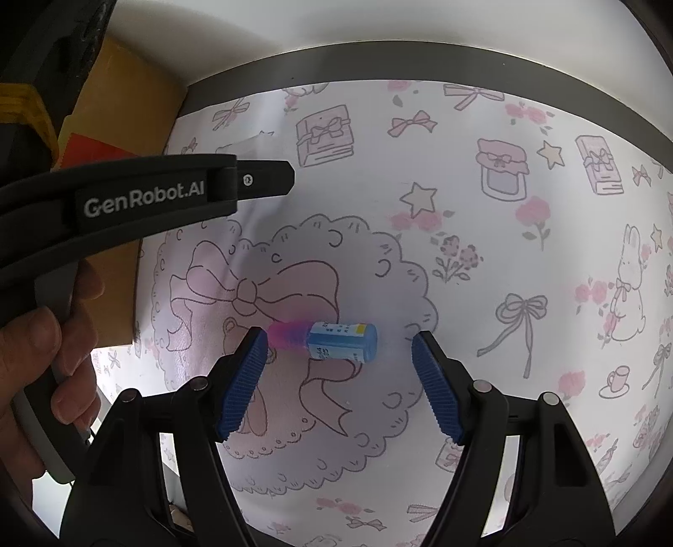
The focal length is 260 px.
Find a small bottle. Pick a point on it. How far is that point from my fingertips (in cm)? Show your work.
Where the fingertips would meet: pixel (337, 338), depth ~ 12.9 cm
Small bottle: pixel (326, 341), depth ~ 12.5 cm
Ahead = object depth - fingertip depth = 12.5 - 12.9 = -0.4 cm
Right of the fingertips ~ -0.5 cm
Down from the fingertips ~ 0.0 cm
Straight-line distance = sqrt(ahead**2 + right**2 + down**2) = sqrt((-0.4)**2 + (-0.5)**2 + 0.0**2) = 0.6 cm
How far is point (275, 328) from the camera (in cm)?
14.9
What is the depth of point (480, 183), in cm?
12.2
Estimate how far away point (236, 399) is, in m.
0.07
